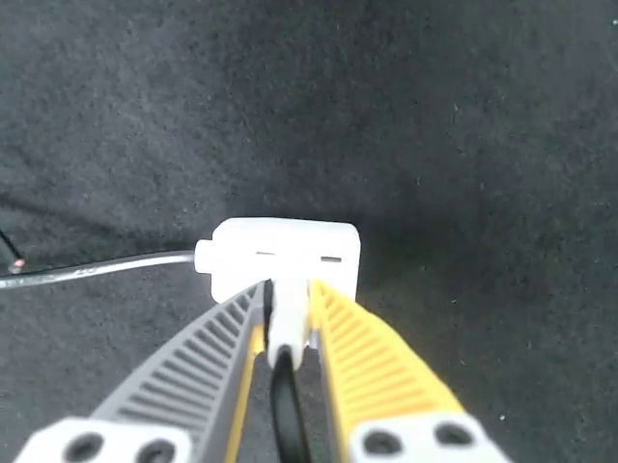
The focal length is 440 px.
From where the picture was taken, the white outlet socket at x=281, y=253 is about 14.6 centimeters away.
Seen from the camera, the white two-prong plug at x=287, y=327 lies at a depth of 11.4 centimeters.
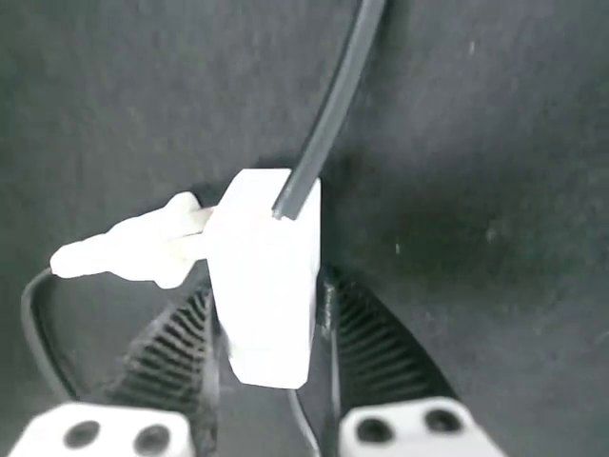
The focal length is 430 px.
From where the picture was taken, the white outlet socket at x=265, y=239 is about 9.5 centimeters away.
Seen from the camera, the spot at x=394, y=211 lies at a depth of 12.8 centimeters.
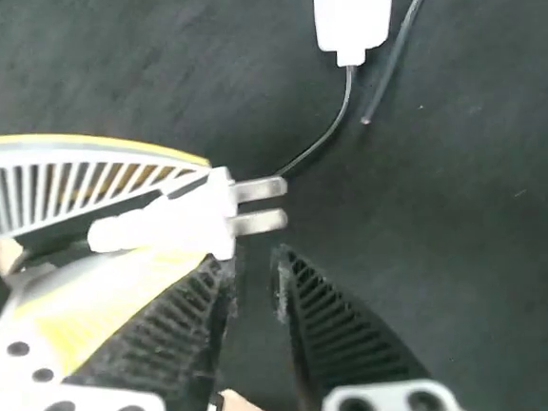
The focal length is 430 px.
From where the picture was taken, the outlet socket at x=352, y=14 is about 19.4 centimeters away.
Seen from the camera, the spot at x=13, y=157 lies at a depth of 9.9 centimeters.
